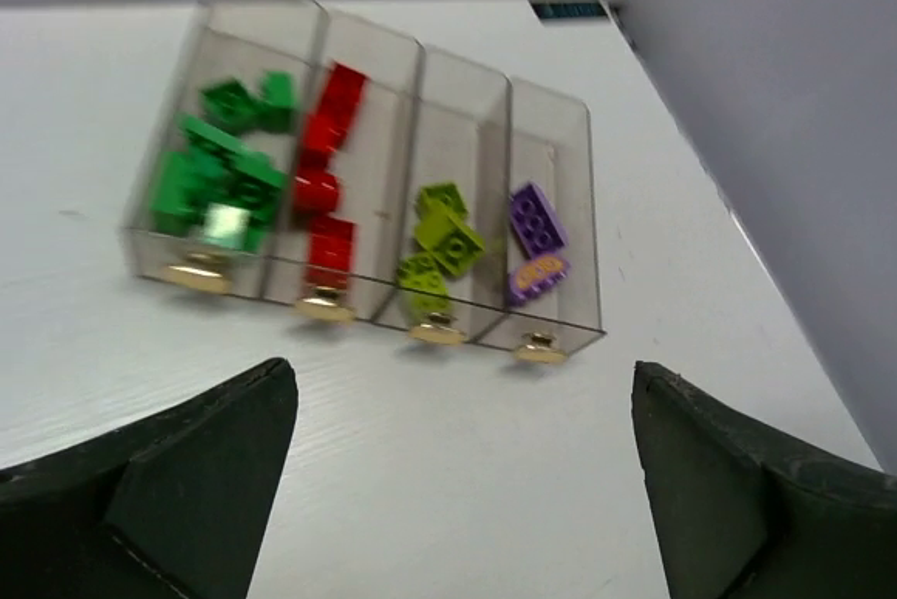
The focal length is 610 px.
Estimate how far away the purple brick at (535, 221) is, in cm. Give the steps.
Physical size: about 5.9 cm
Edge pixels: (519, 189), (550, 251)
Apparent size = sqrt((550 - 519)^2 + (251 - 189)^2) = 69 px
Depth = focal length * physical size / apparent size = 610 * 5.9 / 69 = 52.2 cm
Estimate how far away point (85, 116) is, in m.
0.415
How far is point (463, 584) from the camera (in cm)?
39.9
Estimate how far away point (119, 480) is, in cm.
7.9
